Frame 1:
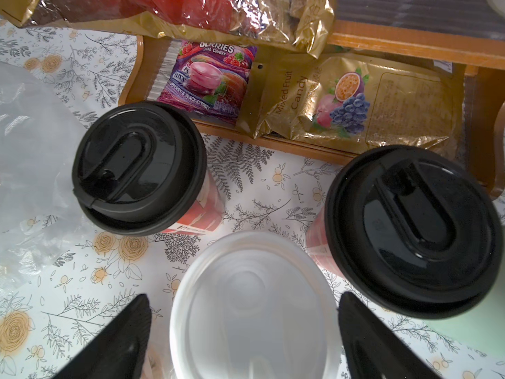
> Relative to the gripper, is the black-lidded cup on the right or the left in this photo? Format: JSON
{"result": "right"}
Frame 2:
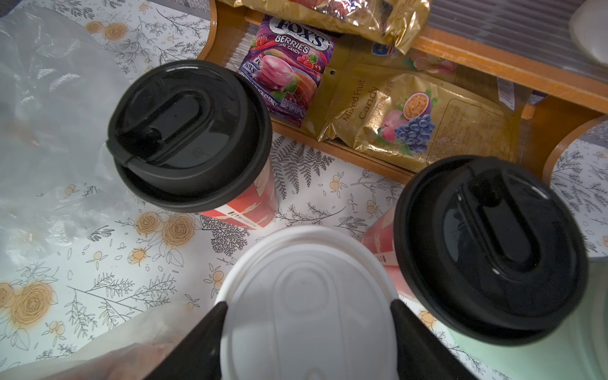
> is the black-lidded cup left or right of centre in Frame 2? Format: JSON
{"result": "left"}
